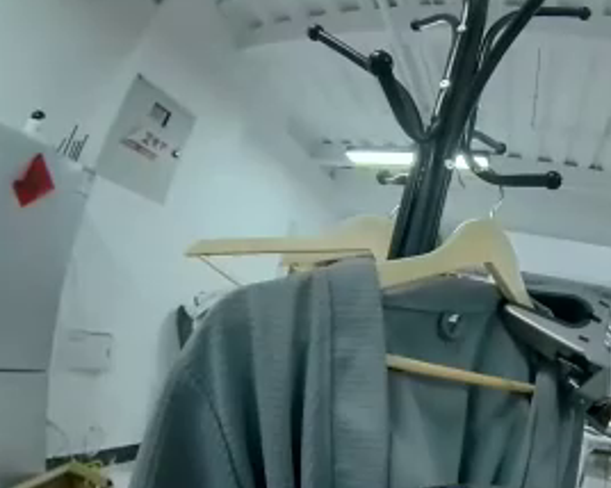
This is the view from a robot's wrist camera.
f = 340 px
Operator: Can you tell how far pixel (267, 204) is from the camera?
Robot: Around 308.2 cm.
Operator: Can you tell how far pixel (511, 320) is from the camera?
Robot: Around 28.4 cm.
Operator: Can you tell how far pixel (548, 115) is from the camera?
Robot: Around 197.5 cm.
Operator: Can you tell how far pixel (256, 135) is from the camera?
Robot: Around 281.7 cm.
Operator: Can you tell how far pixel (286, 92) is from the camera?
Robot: Around 300.7 cm.
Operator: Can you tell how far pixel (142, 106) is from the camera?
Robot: Around 194.2 cm.
